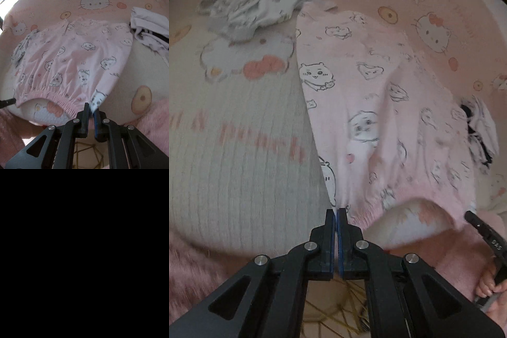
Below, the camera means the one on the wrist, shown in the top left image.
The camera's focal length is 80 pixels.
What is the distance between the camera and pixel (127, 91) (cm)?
Roughly 19.5 cm.
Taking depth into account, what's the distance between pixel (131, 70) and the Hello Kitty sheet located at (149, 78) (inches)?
The distance is about 2.6 in.
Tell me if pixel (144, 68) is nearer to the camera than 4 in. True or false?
False
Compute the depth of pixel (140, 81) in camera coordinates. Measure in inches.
That's 7.6 in.
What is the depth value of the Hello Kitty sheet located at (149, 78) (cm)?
I'd say 18.6 cm.
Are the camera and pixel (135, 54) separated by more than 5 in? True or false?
True
